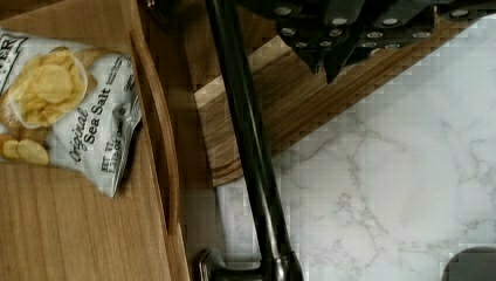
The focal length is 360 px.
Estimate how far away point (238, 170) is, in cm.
32.1
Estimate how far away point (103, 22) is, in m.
0.338
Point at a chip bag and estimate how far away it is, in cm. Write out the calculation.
Location: (71, 115)
Edges: (52, 164), (76, 43)
Apparent size = √((76 - 52)² + (164 - 43)²) = 123 px
True size ≈ 10.3 cm
Distance from the camera = focal length · true size / apparent size = 360 · 10.3 / 123 = 30.1 cm
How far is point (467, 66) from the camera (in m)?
0.316
